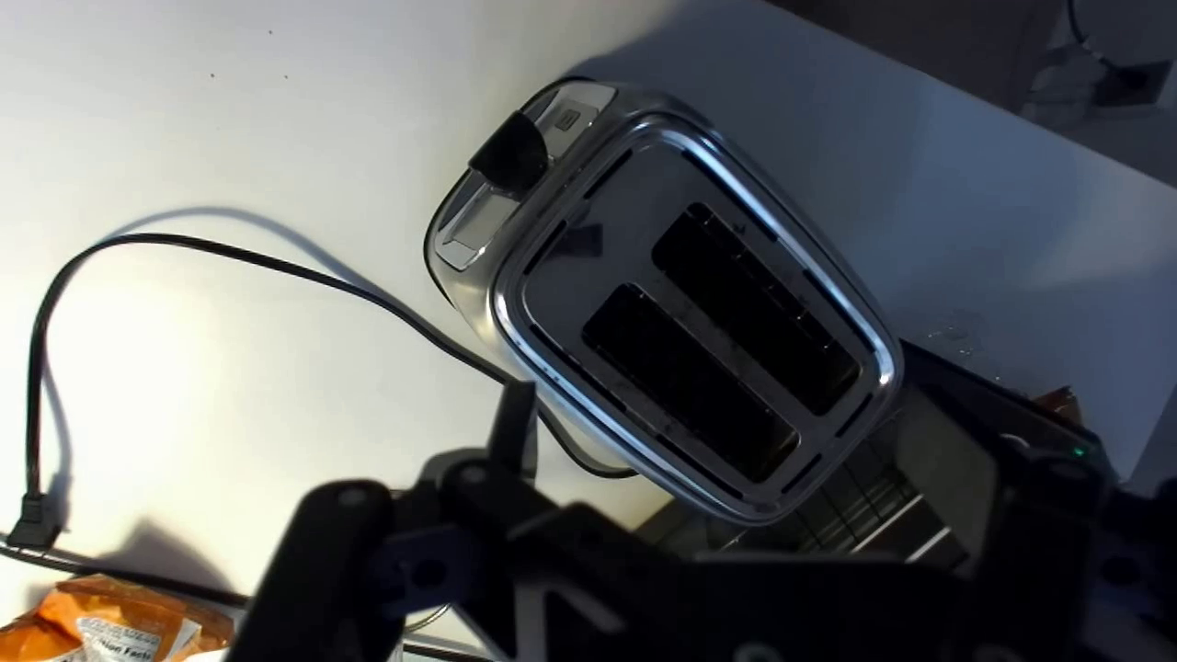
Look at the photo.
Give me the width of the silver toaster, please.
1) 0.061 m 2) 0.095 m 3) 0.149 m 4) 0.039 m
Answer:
3
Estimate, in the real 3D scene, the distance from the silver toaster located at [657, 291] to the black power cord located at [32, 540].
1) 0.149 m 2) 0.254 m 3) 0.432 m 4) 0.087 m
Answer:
3
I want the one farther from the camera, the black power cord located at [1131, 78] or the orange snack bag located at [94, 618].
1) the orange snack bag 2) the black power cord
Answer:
2
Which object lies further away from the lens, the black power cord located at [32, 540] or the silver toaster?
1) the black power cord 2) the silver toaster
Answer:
1
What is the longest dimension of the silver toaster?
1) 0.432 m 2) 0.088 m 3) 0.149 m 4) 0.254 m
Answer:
4
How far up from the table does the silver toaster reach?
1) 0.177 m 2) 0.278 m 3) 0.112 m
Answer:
1
